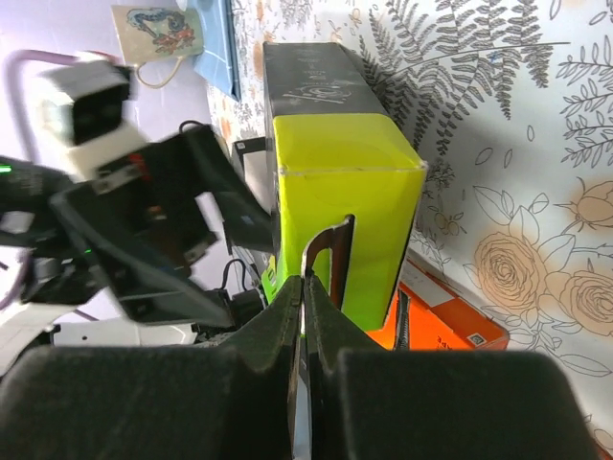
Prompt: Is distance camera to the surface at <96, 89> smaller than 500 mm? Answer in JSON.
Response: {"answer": true}

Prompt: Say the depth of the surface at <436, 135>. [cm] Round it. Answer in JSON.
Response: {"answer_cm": 20}

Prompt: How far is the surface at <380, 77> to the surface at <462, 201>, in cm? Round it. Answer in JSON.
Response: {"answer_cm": 10}

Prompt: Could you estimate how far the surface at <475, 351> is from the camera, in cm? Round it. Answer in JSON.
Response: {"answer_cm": 3}

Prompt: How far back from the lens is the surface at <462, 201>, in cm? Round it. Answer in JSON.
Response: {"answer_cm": 20}

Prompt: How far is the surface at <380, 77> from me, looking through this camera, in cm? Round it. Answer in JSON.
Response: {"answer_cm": 24}

